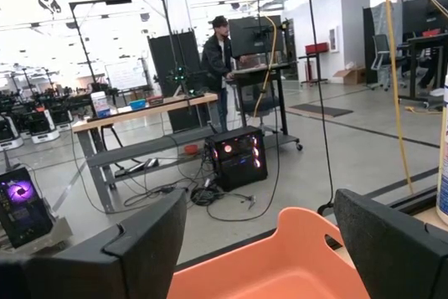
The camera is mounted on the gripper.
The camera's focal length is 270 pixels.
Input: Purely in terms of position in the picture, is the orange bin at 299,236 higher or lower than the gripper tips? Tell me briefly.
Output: In the picture, the orange bin at 299,236 appears lower than the gripper tips.
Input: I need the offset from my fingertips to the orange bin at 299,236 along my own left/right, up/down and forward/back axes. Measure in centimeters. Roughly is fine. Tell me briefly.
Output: Move the gripper 6 centimetres to the right, 14 centimetres down and 16 centimetres forward.
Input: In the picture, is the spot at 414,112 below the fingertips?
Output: No.
